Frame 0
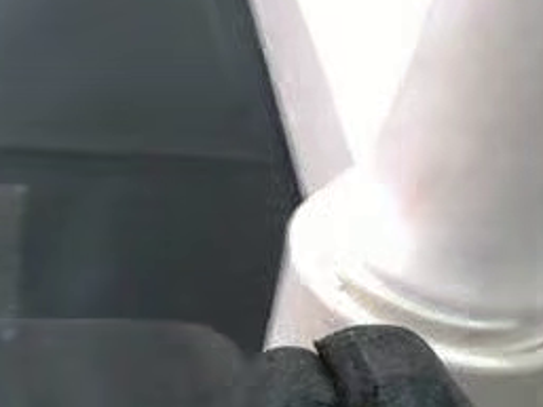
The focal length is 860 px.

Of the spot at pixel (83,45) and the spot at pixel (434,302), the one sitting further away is the spot at pixel (83,45).
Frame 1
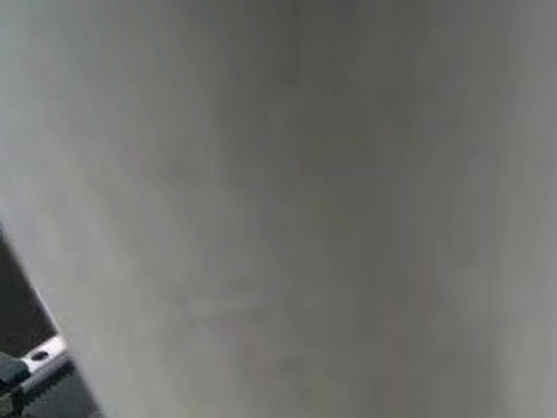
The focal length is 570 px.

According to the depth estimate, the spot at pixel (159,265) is 44 mm from the camera.
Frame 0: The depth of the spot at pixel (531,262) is 151 mm.
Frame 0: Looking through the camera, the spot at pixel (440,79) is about 143 mm away.
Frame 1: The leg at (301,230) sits 41 mm from the camera.
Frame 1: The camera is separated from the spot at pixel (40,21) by 38 mm.
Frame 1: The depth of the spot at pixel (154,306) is 47 mm.
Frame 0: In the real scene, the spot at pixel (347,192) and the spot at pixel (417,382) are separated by 96 mm, point to point.
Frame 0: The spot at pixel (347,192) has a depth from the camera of 169 mm.
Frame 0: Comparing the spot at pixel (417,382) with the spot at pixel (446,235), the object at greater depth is the spot at pixel (446,235).
